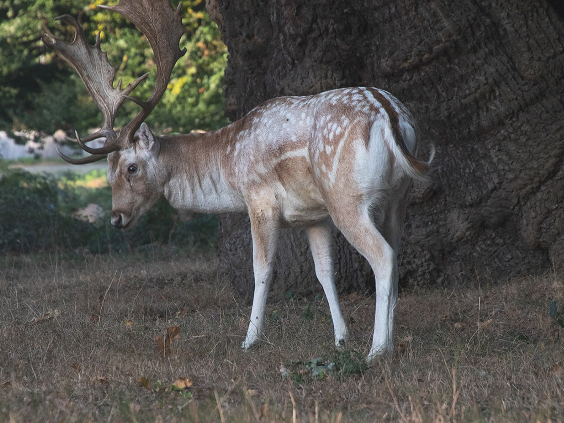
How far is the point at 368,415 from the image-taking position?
7.20 metres

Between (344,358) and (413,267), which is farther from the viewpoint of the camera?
(413,267)

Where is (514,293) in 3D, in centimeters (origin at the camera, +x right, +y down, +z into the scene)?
(186, 66, 1228)

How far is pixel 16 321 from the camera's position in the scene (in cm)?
1192

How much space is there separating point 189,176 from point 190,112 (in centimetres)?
1611

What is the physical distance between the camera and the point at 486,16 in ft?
41.8

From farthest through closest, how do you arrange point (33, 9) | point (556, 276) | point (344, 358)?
point (33, 9) → point (556, 276) → point (344, 358)

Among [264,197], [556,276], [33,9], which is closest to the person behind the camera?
[264,197]

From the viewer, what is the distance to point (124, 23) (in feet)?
97.2

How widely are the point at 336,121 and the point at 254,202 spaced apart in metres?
1.25

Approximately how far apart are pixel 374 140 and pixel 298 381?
177 cm

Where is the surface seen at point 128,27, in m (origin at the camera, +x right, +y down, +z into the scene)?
(-2.99, -3.60, 29.87)

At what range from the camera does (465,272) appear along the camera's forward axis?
13535mm

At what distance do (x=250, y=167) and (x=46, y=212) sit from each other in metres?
12.0

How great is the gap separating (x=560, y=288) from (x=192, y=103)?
16.9 metres

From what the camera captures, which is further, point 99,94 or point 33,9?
point 33,9

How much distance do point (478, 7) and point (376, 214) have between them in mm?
3712

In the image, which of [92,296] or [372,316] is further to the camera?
[92,296]

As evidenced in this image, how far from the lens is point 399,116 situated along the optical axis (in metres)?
9.56

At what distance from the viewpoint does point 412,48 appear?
41.3 feet

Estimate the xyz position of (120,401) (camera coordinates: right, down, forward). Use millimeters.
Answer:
(-792, 933, 7530)

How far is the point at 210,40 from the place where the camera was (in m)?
28.0

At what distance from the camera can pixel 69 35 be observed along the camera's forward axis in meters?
30.0
